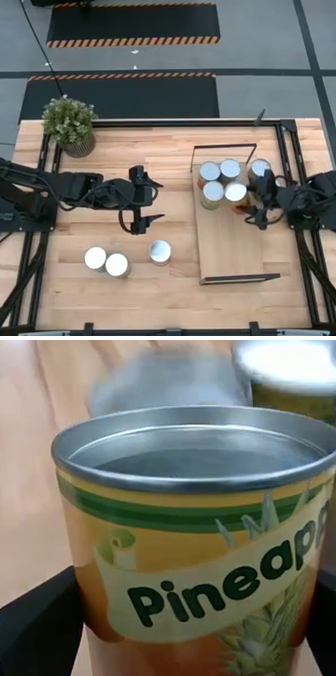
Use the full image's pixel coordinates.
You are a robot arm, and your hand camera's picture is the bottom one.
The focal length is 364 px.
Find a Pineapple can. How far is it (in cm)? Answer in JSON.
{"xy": [196, 559], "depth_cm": 6.7}
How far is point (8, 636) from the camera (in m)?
0.063
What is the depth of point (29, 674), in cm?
6.8
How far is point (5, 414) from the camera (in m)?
0.389
